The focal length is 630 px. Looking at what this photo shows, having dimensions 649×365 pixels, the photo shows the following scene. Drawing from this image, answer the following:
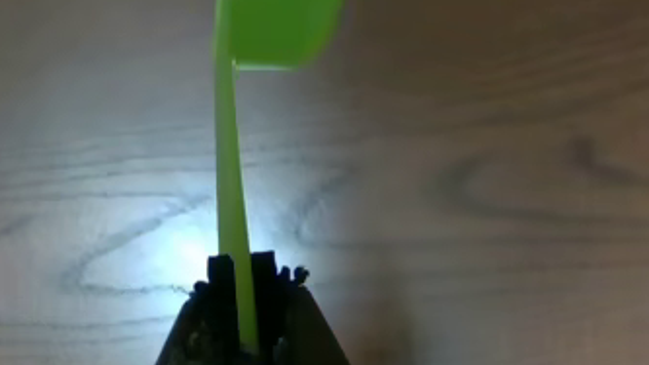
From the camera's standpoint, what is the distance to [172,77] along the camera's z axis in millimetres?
339

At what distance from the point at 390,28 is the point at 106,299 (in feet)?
0.77

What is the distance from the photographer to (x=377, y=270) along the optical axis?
15.65 inches

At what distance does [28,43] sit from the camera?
323 mm

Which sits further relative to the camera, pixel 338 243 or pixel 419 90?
pixel 338 243

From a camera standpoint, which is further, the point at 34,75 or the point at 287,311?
the point at 34,75

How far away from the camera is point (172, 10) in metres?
0.33

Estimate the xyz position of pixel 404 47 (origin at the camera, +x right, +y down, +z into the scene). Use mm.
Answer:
(42, -73, 346)

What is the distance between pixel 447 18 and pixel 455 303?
0.17m

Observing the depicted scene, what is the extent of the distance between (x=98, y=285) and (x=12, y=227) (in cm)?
6.3

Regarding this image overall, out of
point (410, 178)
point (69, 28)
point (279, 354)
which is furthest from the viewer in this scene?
point (410, 178)

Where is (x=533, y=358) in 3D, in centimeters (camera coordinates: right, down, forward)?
(12.7, 10.8, 43.1)

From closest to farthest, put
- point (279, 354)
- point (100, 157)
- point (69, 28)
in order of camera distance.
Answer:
point (279, 354)
point (69, 28)
point (100, 157)

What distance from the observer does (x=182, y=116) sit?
0.35 m

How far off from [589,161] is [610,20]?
0.08 meters

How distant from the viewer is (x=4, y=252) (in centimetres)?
36.8

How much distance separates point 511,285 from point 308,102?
0.555ft

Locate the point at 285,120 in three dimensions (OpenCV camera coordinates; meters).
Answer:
(-0.023, -0.035, 0.355)

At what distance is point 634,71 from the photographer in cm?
36.5

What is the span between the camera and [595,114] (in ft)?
1.22

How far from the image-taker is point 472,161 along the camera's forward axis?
0.38 meters

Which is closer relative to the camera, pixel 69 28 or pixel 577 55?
pixel 69 28

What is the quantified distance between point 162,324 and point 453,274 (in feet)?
0.59
